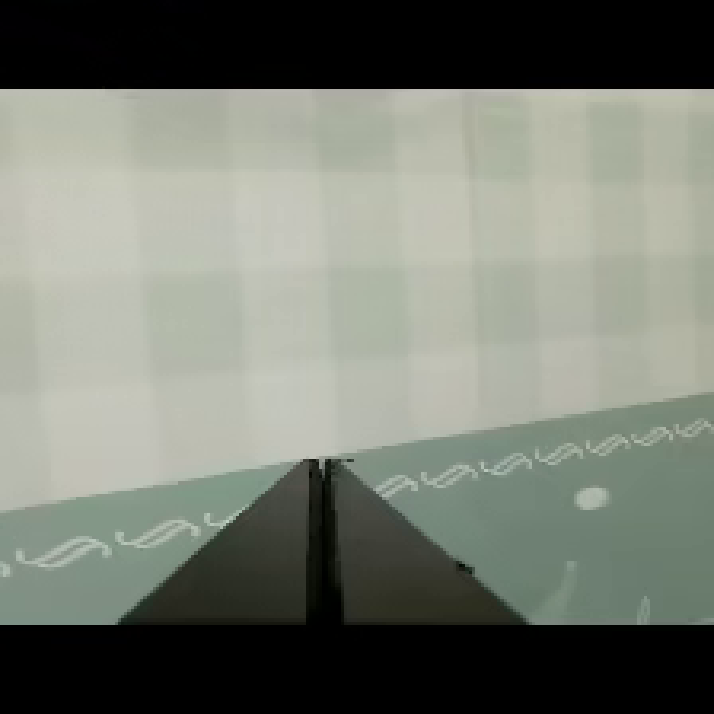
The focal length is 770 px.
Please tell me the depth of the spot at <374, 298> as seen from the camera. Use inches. The depth is 13.1 inches.
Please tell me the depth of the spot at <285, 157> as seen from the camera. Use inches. The depth is 12.2 inches.
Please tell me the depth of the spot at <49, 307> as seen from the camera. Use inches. The depth is 10.6 inches.
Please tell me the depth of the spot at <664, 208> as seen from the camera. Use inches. The depth is 16.5 inches.
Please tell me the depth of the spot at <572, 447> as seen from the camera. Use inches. The depth is 15.4 inches.
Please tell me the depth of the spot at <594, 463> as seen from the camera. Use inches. The depth is 15.7 inches.
